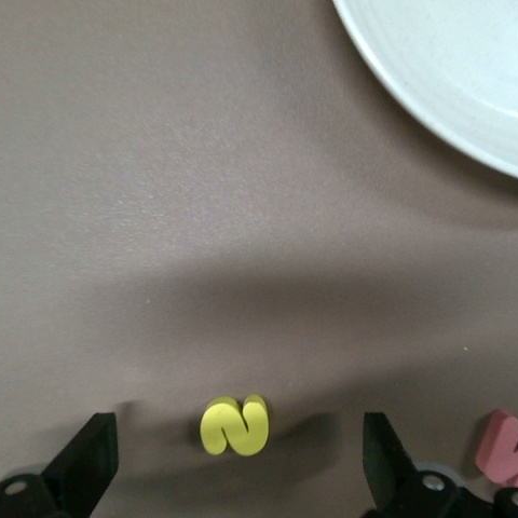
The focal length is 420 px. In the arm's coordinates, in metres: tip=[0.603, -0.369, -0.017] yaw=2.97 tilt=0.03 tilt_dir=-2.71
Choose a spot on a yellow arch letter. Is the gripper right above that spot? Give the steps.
Yellow arch letter: pixel (225, 425)
Where the gripper would land: (241, 421)
Error right in the image ≈ -0.005 m
Error up in the image ≈ 0.004 m
Image right, in the arm's axes = (cos(yaw), sin(yaw)) = (cos(2.97), sin(2.97)) = (-0.985, 0.171)
Image up, in the arm's axes = (-sin(yaw), cos(yaw)) = (-0.171, -0.985)
Move = error right × image right + error up × image up = -0.005 × (-0.985, 0.171) + 0.004 × (-0.171, -0.985) = (0.004, -0.005) m
Target = tip + move = (0.603, -0.369) + (0.004, -0.005) = (0.607, -0.374) m
Length of the move = √(0.004² + (-0.005)²) = 0.006 m
Lined up (within 0.02 m)? 0.006 < 0.02, so yes
